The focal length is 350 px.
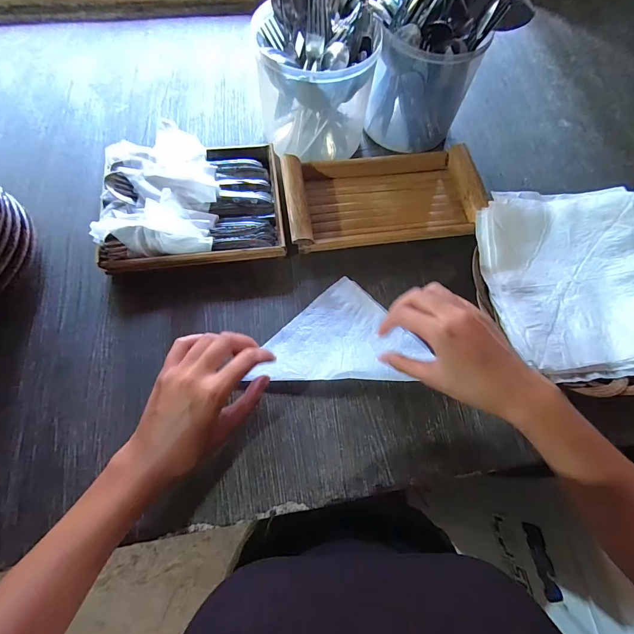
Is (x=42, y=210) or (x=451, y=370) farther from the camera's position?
(x=42, y=210)

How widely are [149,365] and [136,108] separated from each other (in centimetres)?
39.3

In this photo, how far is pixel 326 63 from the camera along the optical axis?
377mm

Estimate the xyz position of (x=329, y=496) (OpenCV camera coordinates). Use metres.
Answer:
(0.012, 0.169, 0.333)

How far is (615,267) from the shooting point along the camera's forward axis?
1.305 feet

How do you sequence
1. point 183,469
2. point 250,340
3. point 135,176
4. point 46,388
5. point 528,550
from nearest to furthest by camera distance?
point 183,469, point 250,340, point 46,388, point 135,176, point 528,550

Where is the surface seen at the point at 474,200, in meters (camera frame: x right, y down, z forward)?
(0.198, -0.147, 0.433)

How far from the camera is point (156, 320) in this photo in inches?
15.31

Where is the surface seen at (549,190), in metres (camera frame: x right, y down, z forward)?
(0.328, -0.179, 0.483)

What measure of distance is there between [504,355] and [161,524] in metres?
0.34

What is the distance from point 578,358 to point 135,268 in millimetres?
484

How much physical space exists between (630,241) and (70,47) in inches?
33.03

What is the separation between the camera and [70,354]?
374mm

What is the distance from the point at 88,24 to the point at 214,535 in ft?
4.41

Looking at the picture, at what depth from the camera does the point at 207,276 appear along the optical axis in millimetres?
406

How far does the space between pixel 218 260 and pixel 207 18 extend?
50.2cm

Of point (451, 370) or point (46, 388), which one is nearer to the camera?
point (451, 370)

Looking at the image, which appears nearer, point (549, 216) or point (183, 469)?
point (183, 469)

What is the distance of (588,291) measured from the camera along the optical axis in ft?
1.29

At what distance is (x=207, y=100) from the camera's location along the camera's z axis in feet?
1.71

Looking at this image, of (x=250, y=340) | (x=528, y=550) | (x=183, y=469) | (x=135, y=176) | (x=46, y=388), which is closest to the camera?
(x=183, y=469)

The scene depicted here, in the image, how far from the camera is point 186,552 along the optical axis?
1.15m

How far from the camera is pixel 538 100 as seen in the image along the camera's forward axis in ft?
1.80
